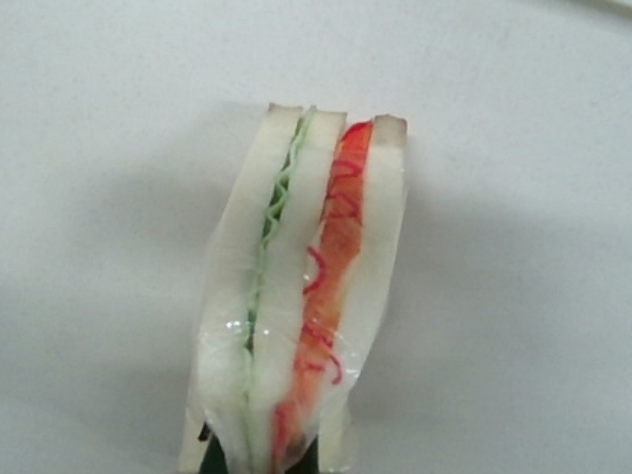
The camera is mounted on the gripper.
### Which has more distance from the camera: the tray at (23,191) or the sandwich at (302,299)? Reply in plain English.
That's the tray.

### Depth-wise, which is further back, pixel (319,17) or pixel (297,456)? Reply in plain English.
Looks like pixel (319,17).

### I want the depth gap: how far behind pixel (256,235) is pixel (590,282)? Reply in plain English.
I'd say 72 millimetres.

### distance camera pixel (378,350)
Reply in plain English.
Around 242 millimetres.

### For the log: distance between the sandwich at (302,299) and the tray at (23,191)? Reply in plain English.
About 125 millimetres.

